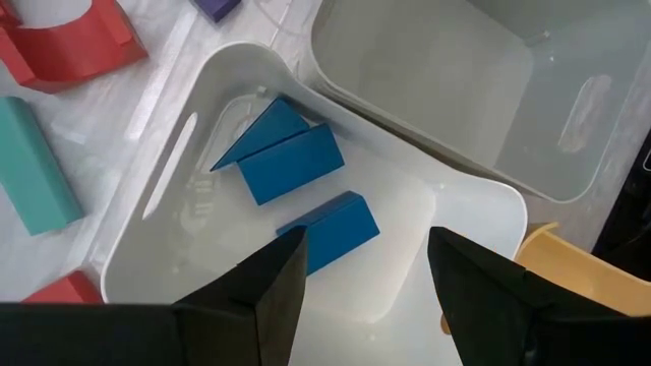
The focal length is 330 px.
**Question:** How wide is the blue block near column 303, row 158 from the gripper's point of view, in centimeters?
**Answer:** 2.9 centimeters

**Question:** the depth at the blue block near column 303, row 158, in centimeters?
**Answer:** 20.5 centimeters

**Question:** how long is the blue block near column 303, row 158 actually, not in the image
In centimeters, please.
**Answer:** 6.0 centimeters

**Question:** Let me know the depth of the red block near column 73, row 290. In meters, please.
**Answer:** 0.196 meters

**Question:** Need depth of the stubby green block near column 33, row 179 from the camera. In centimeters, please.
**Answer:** 18.3 centimeters

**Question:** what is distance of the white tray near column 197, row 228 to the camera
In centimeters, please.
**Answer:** 22.2 centimeters

